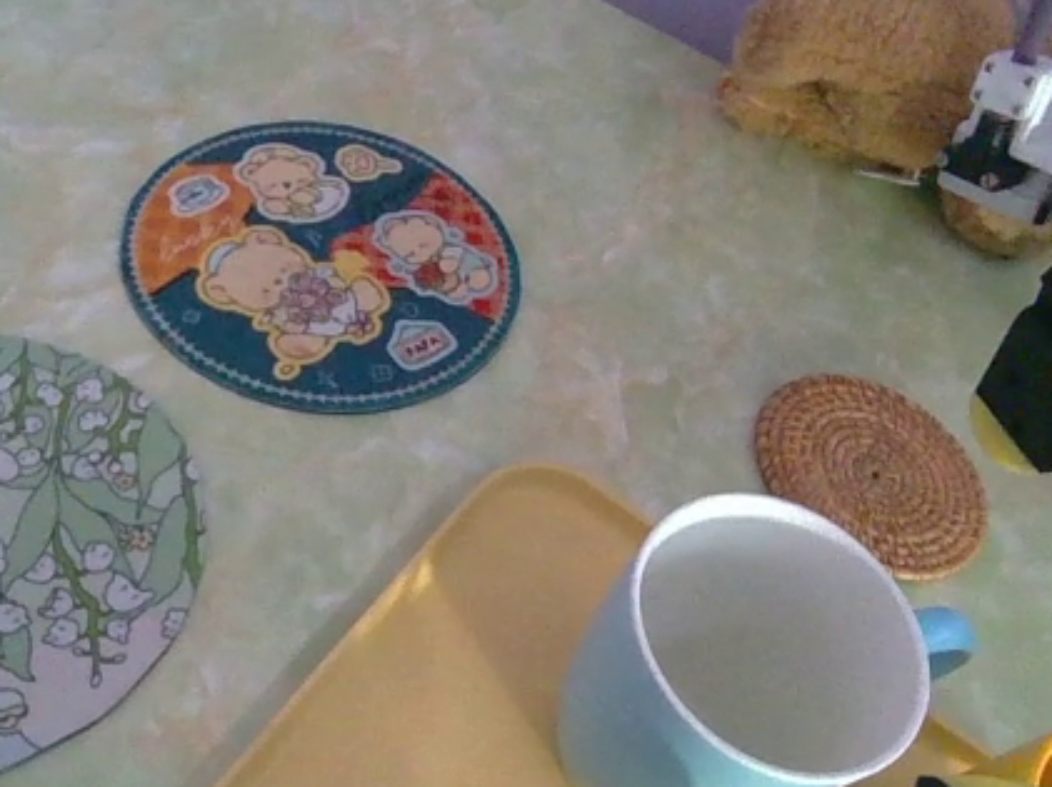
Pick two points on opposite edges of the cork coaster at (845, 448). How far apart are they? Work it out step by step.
Real size ≈ 10.9 cm
Opposite edges: (770, 398), (983, 542)
Apparent size = √((983 - 770)² + (542 - 398)²) = 257 px
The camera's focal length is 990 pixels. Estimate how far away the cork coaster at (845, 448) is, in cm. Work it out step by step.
Depth = focal length · real size / apparent size = 990 · 10.9 / 257 = 42.0 cm
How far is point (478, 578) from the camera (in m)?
0.367
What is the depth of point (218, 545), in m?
0.361
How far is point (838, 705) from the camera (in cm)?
27.8
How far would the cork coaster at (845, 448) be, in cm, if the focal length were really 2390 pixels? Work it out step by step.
Depth = focal length · real size / apparent size = 2390 · 10.9 / 257 = 101.4 cm
